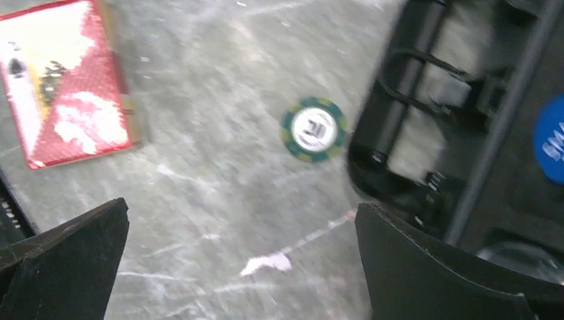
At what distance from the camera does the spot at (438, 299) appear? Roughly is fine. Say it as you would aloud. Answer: eighty-four millimetres
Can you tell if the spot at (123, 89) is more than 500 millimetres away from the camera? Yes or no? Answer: no
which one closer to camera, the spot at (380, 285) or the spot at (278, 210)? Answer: the spot at (380, 285)
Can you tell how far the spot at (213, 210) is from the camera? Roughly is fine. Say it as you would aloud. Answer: two hundred fifty-two millimetres
